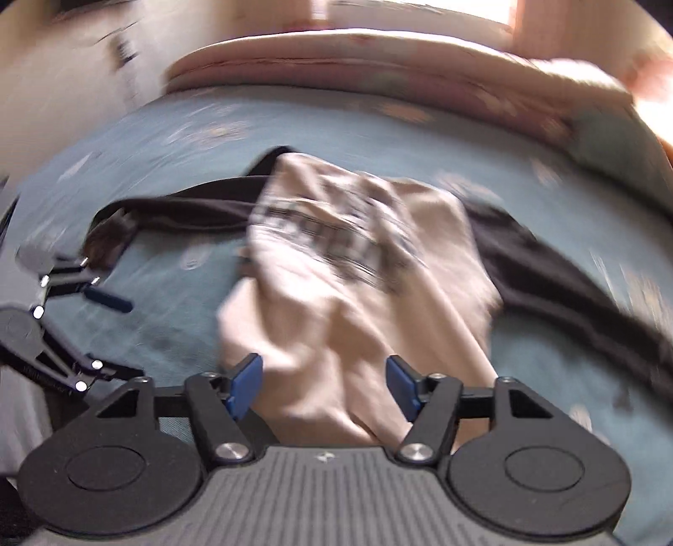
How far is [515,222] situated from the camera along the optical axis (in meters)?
0.41

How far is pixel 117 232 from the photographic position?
0.38m

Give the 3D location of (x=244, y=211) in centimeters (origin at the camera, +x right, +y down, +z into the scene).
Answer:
(-11.4, -10.8, 42.4)

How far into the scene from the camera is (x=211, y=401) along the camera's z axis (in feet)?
0.26

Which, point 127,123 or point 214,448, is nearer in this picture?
point 214,448

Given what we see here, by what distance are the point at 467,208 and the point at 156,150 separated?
68.0cm

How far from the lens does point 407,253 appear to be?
13.19 inches

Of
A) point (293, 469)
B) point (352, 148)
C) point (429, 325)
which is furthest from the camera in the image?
point (352, 148)

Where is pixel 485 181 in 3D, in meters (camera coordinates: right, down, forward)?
(0.304, -0.203, 0.519)

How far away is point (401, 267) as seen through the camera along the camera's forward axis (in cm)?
32.8

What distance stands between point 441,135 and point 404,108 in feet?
0.69

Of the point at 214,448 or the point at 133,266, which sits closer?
the point at 214,448

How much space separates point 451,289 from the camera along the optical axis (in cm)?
32.8

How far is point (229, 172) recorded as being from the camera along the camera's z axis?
52.4cm

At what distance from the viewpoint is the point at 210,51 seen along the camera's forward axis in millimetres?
984

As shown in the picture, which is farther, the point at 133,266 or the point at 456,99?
the point at 456,99

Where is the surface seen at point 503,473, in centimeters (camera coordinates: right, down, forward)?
(3.6, 3.8, 4.8)

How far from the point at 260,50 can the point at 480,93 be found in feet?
2.58

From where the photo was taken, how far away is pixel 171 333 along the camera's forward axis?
0.31 m

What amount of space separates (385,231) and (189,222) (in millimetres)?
264

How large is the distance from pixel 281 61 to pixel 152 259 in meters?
0.93

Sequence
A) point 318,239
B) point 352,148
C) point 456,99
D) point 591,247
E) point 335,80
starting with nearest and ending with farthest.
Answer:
point 318,239, point 591,247, point 352,148, point 456,99, point 335,80

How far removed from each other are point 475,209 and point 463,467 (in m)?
0.45
